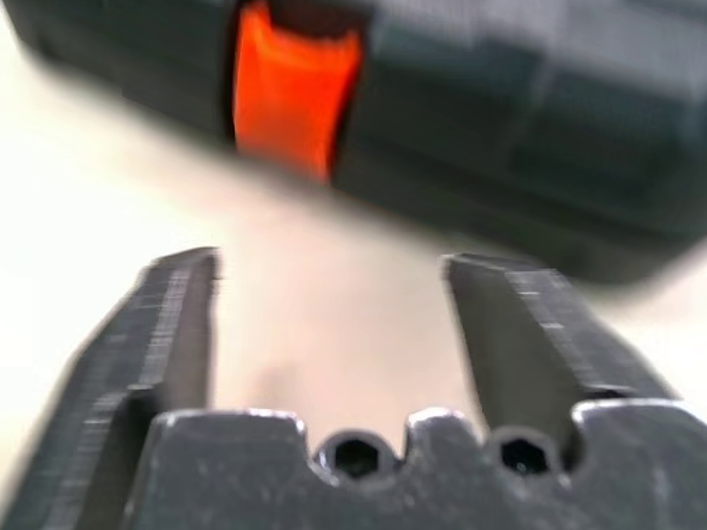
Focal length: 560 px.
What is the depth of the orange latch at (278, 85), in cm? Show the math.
True size ≈ 2.8 cm
Edge pixels: (235, 74), (346, 104)
Apparent size = √((346 − 235)² + (104 − 74)²) = 115 px
Distance = focal length × true size ÷ apparent size = 560 × 2.8 ÷ 115 = 13.6 cm
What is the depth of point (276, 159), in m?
0.147
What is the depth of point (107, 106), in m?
0.183
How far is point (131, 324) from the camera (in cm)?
7.2
